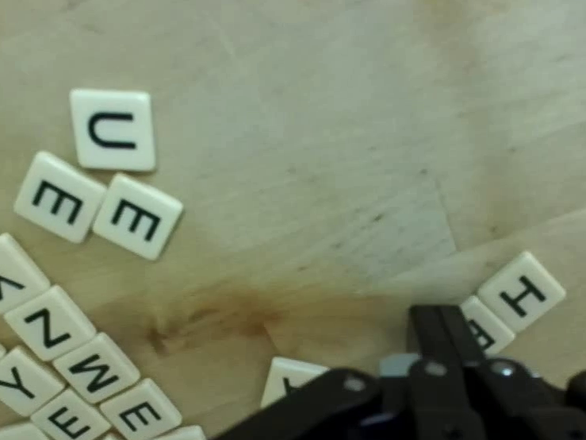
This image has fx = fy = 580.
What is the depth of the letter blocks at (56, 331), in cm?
16.6
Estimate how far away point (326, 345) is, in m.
0.178
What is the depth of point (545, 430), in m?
0.098
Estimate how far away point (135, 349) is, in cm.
17.7
